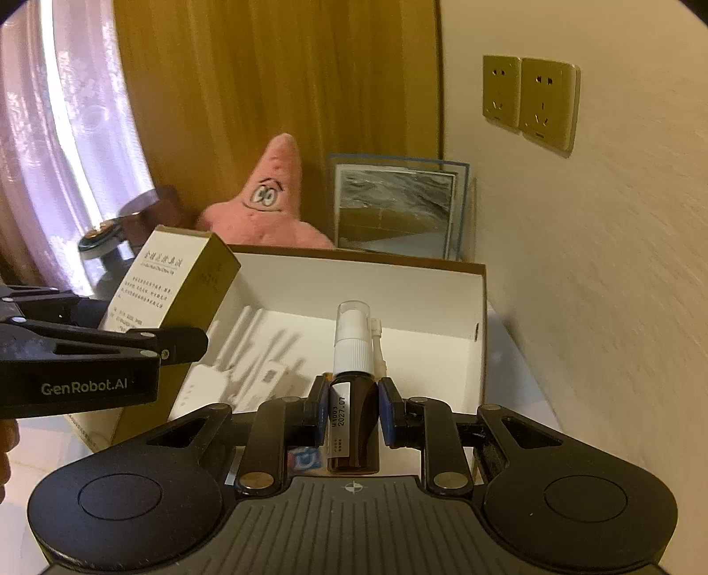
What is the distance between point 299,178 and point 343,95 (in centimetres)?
15.0

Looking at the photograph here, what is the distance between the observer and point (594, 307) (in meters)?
0.241

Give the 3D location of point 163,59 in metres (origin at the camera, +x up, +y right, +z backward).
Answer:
(0.375, -0.285, -0.334)

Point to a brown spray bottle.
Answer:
[354, 416]

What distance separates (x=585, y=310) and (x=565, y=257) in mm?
56

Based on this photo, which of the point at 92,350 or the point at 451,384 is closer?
the point at 92,350

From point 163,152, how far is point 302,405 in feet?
1.730

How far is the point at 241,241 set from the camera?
43.1 cm

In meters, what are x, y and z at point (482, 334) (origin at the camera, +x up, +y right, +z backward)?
(-0.024, 0.113, -0.272)

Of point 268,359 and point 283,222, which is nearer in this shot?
point 268,359

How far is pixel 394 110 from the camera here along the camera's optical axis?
0.460 meters

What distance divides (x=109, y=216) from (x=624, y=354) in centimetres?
178.6

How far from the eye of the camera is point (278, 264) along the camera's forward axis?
41.1cm

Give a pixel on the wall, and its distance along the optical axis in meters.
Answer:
(598, 287), 0.232 meters

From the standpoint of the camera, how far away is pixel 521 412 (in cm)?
32.2

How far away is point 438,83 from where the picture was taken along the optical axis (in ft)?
1.428

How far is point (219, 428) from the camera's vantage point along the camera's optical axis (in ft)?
0.246

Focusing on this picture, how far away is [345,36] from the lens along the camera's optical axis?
1.212 ft
